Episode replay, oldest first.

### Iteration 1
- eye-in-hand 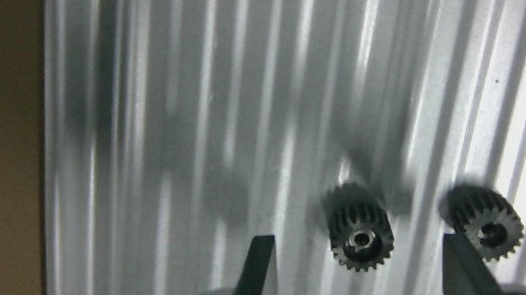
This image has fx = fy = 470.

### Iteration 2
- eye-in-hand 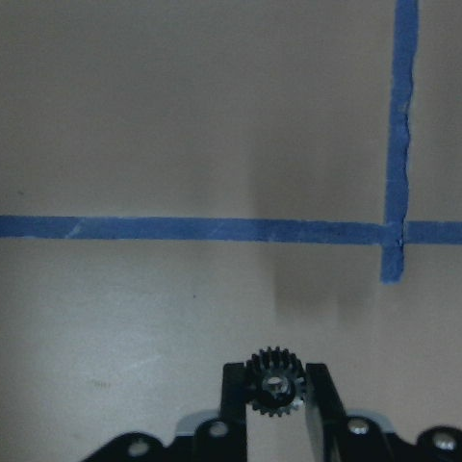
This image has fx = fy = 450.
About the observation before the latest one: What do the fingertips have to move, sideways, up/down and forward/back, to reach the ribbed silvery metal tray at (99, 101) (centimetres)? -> left 8 cm / up 5 cm / back 0 cm
